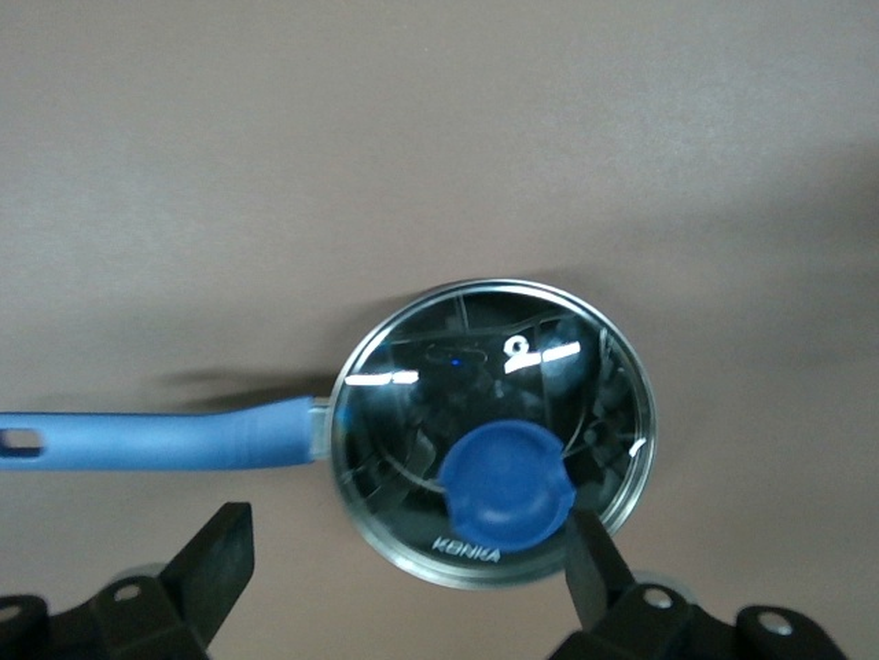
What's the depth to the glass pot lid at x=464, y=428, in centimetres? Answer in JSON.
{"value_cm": 33.1}
